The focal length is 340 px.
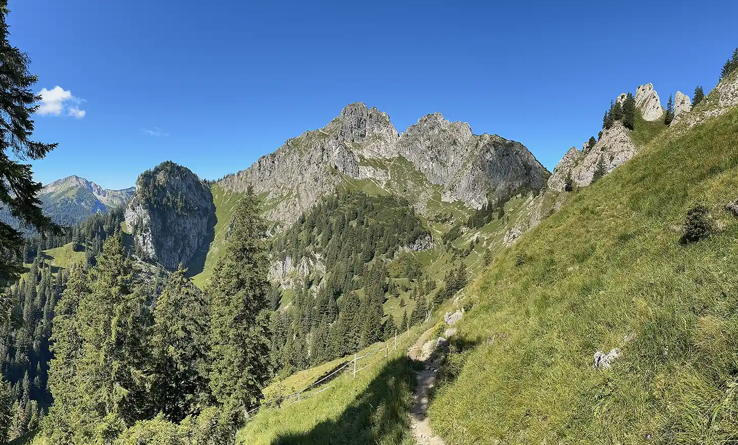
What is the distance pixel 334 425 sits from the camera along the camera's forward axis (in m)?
13.1

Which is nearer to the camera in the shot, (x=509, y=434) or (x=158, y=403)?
(x=509, y=434)

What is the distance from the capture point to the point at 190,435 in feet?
51.0

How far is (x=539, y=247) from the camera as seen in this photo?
18.0m

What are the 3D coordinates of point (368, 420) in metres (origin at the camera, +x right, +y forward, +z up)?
(-0.02, 11.77, -6.70)

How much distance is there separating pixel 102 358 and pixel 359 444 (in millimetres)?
22388

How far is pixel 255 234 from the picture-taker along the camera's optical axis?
25.0 meters

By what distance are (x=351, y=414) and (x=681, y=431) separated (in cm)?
1084

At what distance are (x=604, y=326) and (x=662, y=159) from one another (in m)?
13.4

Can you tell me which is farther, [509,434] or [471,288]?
[471,288]

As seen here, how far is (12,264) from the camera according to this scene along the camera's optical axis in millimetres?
9756

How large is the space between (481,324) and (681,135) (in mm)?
16540

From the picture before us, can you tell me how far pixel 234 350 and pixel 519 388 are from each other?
20.4 m

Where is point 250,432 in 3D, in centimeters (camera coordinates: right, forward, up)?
(-635, 1859, -1122)

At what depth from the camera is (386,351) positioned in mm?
29299

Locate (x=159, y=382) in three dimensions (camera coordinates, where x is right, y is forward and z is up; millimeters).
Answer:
(-19445, 31908, -14740)

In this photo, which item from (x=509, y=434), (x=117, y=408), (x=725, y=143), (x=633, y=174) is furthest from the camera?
(x=117, y=408)

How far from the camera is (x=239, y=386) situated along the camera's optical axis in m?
23.3

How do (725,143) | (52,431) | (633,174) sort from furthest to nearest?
(52,431) > (633,174) > (725,143)

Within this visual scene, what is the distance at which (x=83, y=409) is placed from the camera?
24103 mm

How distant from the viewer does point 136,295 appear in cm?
2568

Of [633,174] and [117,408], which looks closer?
[633,174]

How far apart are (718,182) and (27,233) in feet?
80.3
